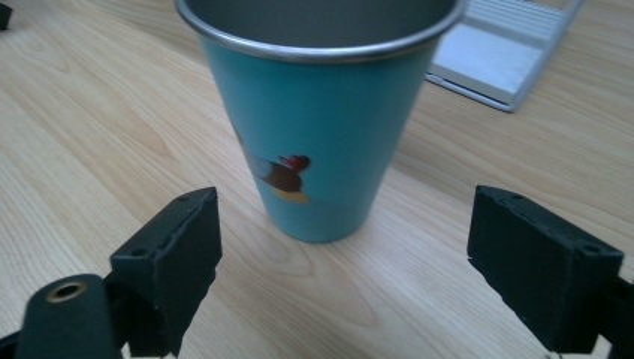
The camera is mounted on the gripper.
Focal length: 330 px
is the cup near (319, 121) closer than 2.5 in to the camera no
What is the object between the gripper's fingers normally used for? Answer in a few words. Holding drinks
Say the depth of the spot at (630, 136). Report lengths in inches. about 8.5 in
Depth to the spot at (63, 35), please. Report lengths in inches. about 11.6 in
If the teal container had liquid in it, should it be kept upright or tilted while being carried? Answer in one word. Upright
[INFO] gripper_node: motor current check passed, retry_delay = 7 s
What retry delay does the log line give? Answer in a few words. 7 s
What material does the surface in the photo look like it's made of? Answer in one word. Wood
Tell me if the spot at (97, 253) is farther away than the spot at (534, 293). yes
